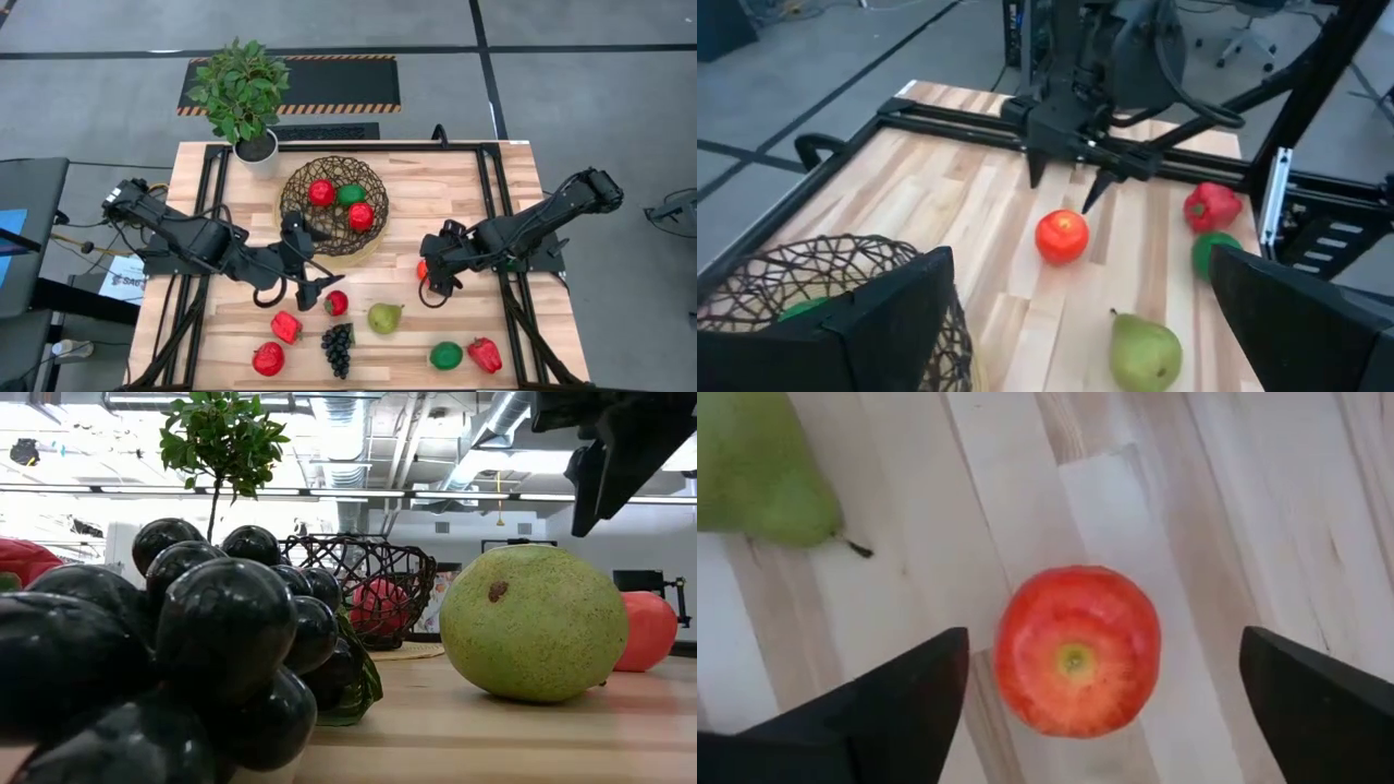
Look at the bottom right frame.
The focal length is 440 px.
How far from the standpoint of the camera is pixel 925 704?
83 mm

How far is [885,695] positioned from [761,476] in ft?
0.525

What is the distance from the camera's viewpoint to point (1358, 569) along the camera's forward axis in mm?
228

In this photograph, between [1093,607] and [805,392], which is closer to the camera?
[1093,607]

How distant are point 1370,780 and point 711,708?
0.930ft

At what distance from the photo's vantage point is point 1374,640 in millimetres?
229

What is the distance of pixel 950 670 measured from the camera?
0.094m

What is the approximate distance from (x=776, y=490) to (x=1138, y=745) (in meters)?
0.212

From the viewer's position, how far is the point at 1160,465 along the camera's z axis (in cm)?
22.9

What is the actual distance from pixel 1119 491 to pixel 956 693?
160 millimetres

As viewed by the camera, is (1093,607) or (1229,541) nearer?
(1093,607)

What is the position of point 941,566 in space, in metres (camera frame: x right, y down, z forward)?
(-0.054, -0.011, 0.232)

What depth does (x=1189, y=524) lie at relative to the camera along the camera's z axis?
22.9cm

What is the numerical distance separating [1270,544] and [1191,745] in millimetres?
116

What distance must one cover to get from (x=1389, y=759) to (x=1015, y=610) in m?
0.139

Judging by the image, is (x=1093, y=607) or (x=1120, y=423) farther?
(x=1120, y=423)

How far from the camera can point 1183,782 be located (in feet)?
0.767

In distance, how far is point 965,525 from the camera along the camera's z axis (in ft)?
0.760

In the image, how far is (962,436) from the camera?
0.755 ft

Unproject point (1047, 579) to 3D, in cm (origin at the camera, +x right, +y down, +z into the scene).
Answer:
(0.1, -0.4, 18.5)

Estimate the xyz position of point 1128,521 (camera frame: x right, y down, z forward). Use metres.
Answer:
(0.044, -0.035, 0.230)
